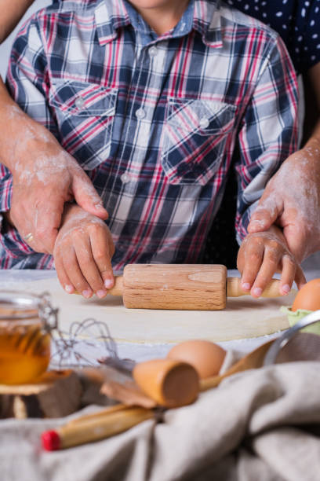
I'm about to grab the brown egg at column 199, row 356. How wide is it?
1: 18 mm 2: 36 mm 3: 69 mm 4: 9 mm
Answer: 2
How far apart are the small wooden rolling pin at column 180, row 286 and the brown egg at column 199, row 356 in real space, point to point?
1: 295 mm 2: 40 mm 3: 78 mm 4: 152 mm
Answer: 1
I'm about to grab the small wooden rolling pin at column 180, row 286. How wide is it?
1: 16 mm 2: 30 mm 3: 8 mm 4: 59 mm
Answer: 4
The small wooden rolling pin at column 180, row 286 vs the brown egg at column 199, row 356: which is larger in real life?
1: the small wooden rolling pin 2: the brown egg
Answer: 1
